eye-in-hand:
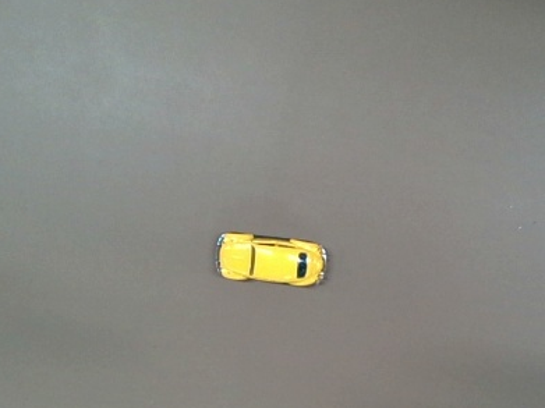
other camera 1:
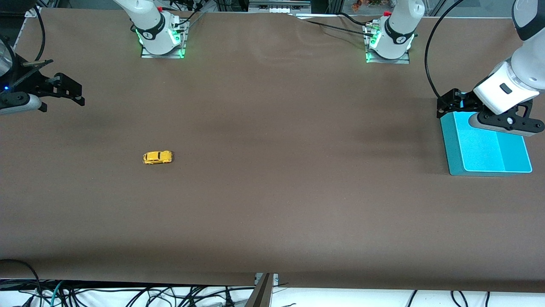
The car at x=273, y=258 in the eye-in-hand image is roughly 1.8 inches across.
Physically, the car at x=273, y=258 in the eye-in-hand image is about 4.3 inches in length.
